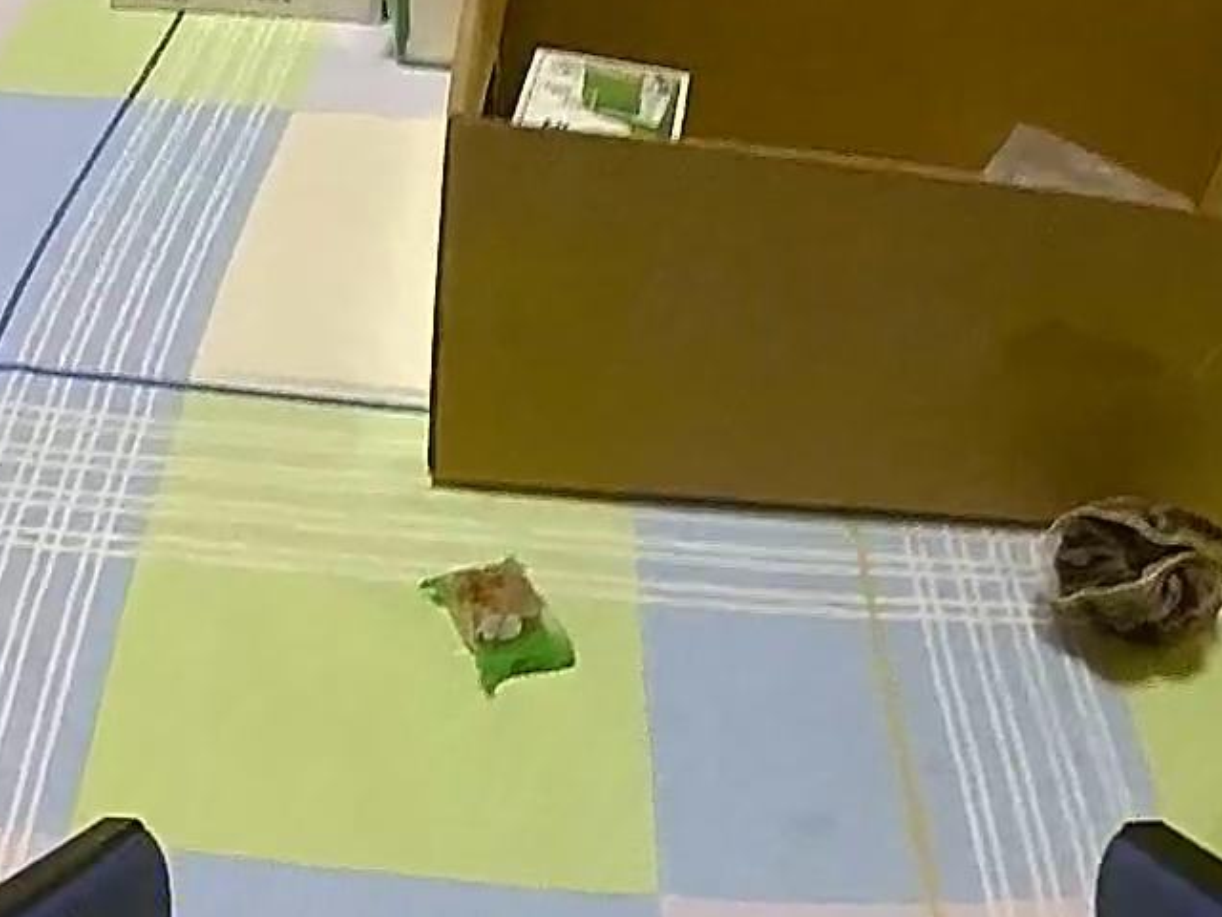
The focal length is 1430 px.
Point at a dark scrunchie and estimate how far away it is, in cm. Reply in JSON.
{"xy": [1144, 570], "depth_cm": 39.8}
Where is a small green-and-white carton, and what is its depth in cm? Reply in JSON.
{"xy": [610, 92], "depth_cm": 47.4}
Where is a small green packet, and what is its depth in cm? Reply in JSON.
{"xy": [505, 623], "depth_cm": 38.3}
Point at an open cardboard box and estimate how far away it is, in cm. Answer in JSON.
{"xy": [944, 346], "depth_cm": 39.8}
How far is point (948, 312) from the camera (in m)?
0.388
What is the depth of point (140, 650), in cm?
37.3
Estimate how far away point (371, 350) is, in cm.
47.4
